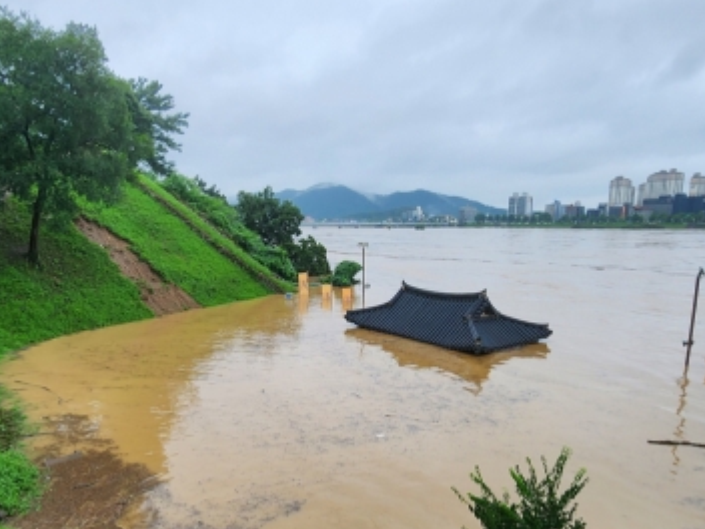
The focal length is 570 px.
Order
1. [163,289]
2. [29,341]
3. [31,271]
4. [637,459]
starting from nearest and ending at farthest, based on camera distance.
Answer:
[637,459], [29,341], [31,271], [163,289]

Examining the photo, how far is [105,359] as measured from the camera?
1870cm

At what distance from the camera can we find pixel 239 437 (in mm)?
12866

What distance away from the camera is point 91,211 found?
3119 centimetres

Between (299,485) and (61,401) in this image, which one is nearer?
(299,485)

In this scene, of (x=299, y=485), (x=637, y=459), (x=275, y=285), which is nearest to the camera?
(x=299, y=485)

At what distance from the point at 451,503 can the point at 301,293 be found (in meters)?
27.0

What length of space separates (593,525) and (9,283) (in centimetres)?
2153

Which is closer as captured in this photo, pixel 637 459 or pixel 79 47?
pixel 637 459

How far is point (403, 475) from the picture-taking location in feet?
36.9

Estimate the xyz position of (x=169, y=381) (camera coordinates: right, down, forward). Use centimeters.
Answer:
(-577, 371, 1707)

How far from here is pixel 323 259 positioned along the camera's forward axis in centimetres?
4873

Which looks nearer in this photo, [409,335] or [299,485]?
[299,485]

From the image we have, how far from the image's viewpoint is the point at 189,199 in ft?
148

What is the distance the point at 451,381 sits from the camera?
18870 mm

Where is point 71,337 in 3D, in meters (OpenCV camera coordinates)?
(-11.05, 2.90, 21.22)

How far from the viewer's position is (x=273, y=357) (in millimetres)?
21080

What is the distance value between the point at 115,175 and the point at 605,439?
1857cm

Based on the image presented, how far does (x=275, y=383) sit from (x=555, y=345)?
1361cm

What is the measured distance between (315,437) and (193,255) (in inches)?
939

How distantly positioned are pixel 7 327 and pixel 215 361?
751 cm

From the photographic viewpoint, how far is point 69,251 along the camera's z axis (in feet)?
86.5

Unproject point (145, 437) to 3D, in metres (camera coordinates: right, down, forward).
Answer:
(-4.83, 4.04, 12.47)
